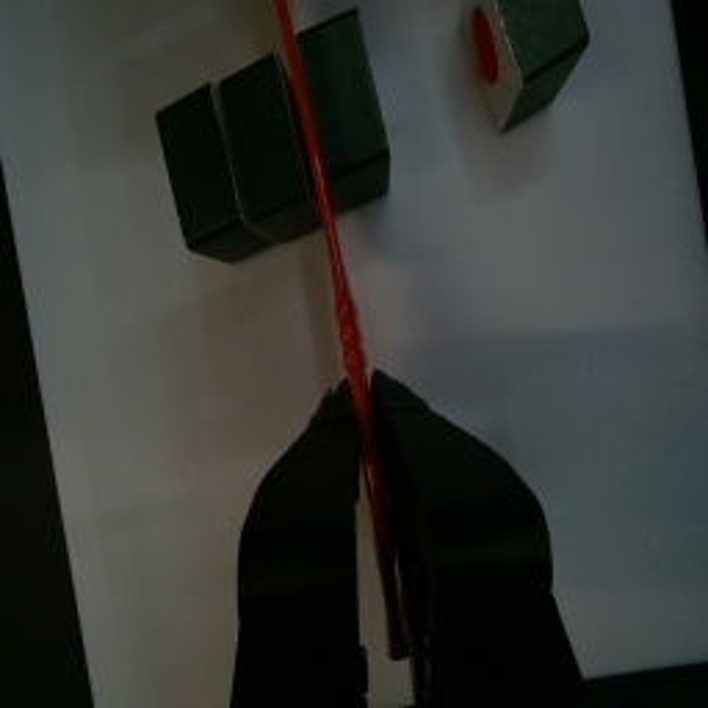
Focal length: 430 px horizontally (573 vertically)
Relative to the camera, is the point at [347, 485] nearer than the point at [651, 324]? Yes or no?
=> yes
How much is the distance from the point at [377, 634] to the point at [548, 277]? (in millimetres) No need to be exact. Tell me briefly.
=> Close to 129 mm.
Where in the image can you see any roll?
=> [239, 161]
